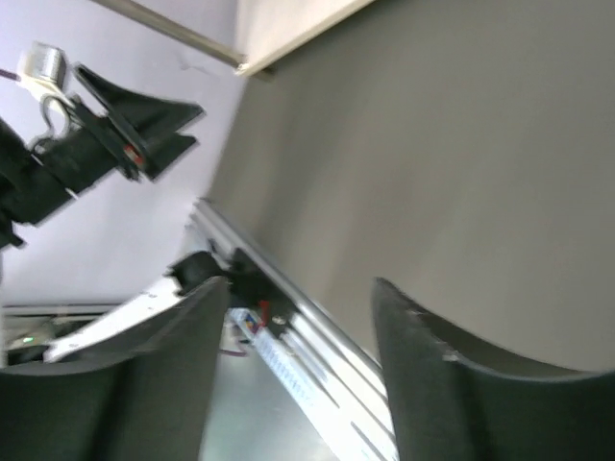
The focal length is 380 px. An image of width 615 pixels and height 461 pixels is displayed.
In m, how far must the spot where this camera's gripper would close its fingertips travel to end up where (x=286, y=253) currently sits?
0.473

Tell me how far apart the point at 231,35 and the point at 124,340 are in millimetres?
767

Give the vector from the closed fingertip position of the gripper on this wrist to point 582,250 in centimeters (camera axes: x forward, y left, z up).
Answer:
(18.4, -25.0, 0.5)

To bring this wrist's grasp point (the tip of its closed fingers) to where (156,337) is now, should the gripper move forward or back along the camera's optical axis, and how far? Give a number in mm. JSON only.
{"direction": "back", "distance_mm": 63}

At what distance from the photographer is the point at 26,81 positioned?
37.9 centimetres

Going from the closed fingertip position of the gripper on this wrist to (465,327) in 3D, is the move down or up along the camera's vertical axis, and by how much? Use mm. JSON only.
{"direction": "down", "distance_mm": 80}

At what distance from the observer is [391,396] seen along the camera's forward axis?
4.65 inches

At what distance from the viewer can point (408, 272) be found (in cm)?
45.6

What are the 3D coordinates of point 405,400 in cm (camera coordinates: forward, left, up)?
(10.3, -2.7, -4.6)

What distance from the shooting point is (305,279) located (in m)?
0.582

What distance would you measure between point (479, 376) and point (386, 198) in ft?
1.446

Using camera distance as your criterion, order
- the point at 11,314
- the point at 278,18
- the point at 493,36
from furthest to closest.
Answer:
the point at 11,314, the point at 278,18, the point at 493,36

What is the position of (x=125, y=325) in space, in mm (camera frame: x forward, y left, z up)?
(508, 247, -124)

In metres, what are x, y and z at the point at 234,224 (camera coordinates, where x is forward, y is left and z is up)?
(0.741, 0.142, 0.019)

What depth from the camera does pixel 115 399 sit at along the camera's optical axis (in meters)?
0.062

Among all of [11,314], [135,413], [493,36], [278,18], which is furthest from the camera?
[11,314]

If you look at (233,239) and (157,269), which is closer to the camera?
(233,239)

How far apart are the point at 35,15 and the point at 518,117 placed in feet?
2.191

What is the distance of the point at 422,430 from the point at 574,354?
32.4cm

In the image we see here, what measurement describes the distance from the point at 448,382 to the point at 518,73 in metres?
0.417

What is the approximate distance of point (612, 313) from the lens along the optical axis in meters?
0.314

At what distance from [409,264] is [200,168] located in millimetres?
539

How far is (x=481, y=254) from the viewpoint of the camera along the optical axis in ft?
1.297

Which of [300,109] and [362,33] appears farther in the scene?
[300,109]

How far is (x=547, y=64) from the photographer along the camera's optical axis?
1.212ft

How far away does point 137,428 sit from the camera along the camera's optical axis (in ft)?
0.230
